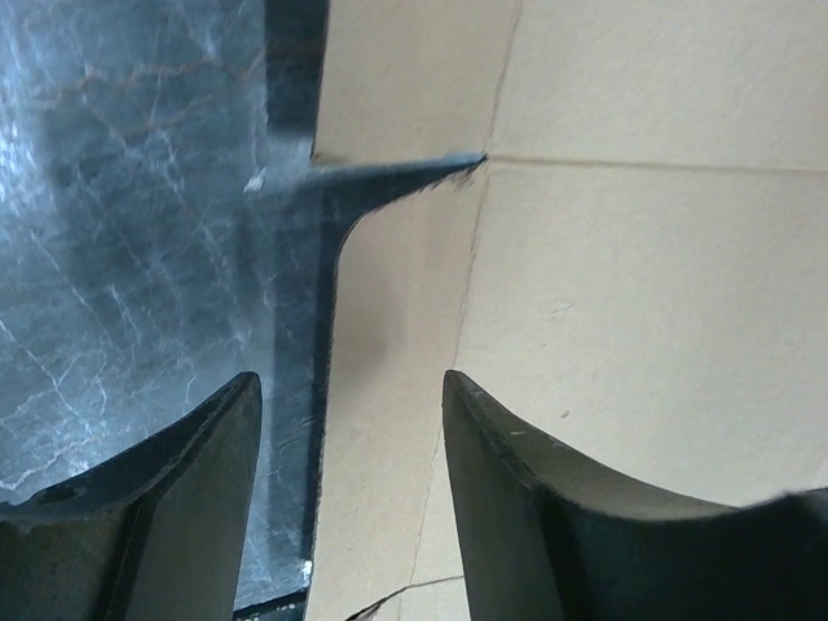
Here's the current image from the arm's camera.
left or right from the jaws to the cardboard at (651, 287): Right
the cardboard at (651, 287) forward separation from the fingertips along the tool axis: 57 mm
